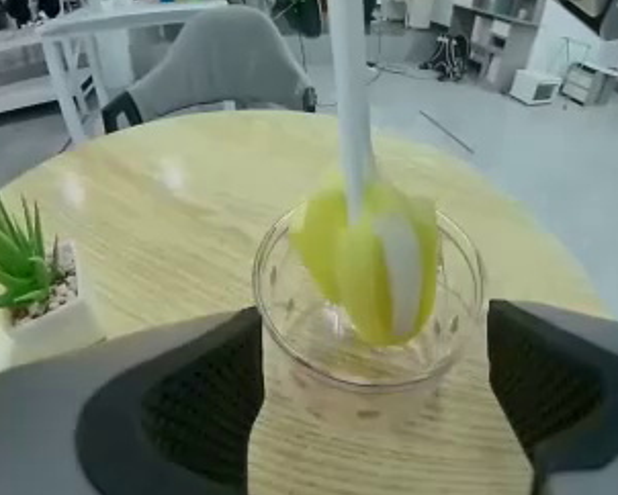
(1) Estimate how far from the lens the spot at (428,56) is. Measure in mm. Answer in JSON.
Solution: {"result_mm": 2807}
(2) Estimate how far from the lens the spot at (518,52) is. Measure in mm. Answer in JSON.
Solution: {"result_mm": 2012}
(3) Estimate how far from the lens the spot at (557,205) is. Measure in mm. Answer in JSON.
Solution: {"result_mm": 1268}
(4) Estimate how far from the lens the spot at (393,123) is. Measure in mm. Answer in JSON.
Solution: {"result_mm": 1862}
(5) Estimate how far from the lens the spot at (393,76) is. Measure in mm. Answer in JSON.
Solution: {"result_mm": 2470}
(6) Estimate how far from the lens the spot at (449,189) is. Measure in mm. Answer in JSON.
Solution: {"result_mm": 303}
